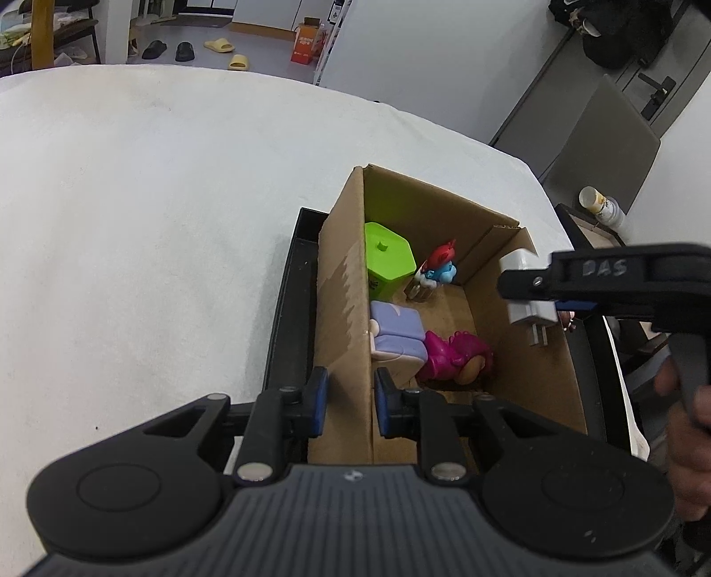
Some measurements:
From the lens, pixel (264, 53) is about 1.61m away.
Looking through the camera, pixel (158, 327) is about 0.20m away.
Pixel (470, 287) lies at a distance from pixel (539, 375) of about 0.12m.
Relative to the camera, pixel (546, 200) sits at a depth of 0.56m.
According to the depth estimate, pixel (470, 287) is 0.30m from the camera.
